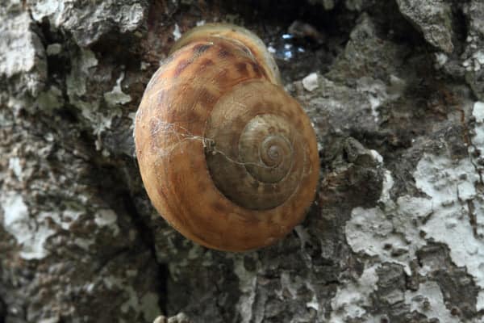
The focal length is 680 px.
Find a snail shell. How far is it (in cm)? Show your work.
Location: (225, 142)
Edge pixels: (196, 29), (252, 249)
Apparent size = √((252 - 196)² + (249 - 29)²) = 227 px
Physical size ≈ 3.4 cm
Distance from the camera = focal length · physical size / apparent size = 680 · 3.4 / 227 = 10.2 cm
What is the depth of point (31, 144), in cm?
13.1
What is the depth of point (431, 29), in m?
0.117
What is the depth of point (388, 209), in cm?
11.8
